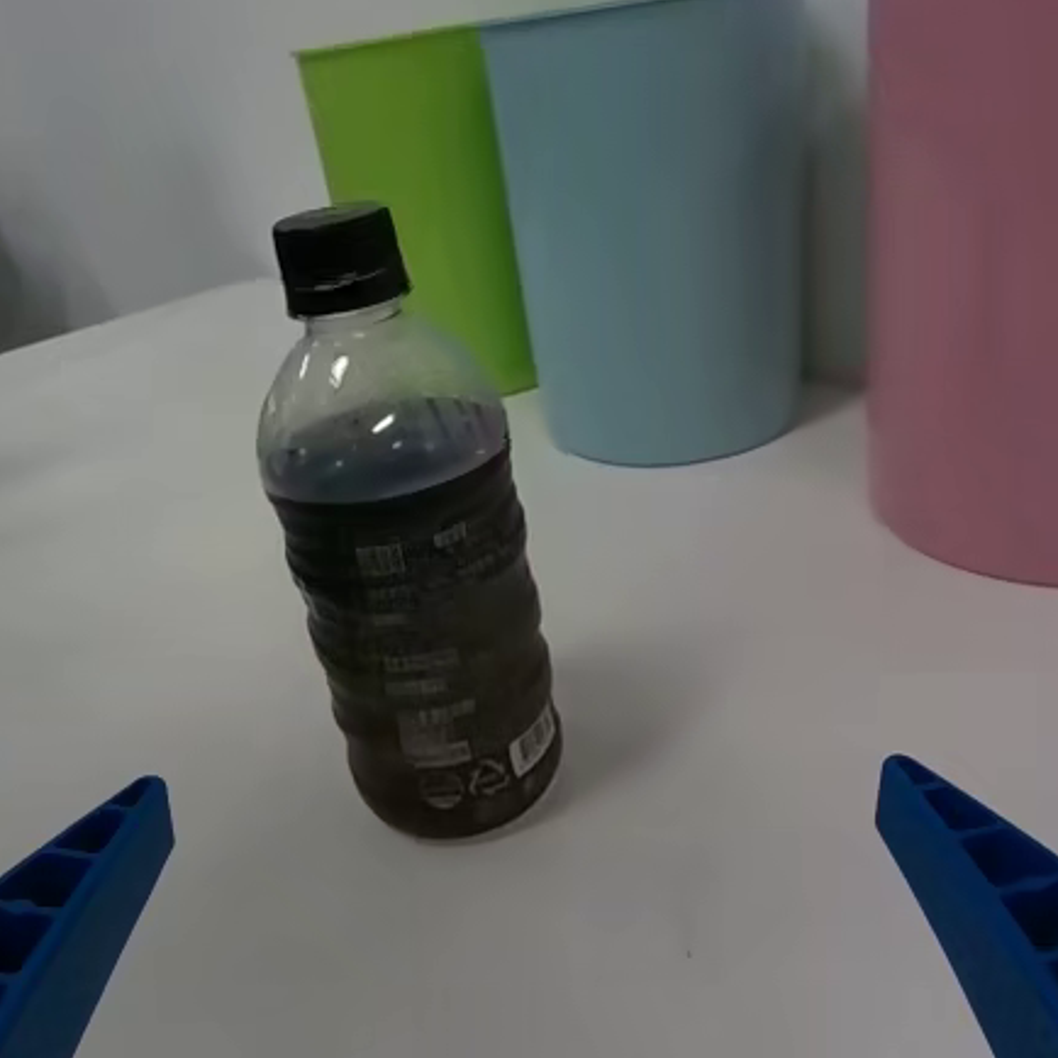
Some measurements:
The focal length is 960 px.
**Question:** Taking the camera as the origin, where is the bottle? Express it as x, y, z in mm along x right, y forward, z up.
**Answer:** (-32, 237, 12)

